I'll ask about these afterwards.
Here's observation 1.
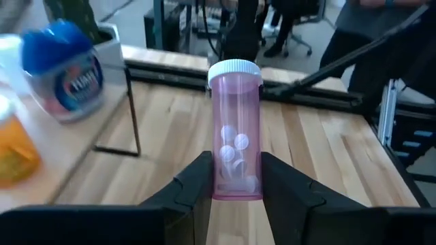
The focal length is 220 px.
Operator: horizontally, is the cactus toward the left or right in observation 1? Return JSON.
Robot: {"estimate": "left"}
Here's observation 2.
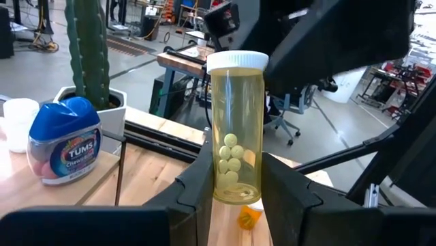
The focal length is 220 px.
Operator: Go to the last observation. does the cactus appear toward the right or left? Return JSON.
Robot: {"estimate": "left"}
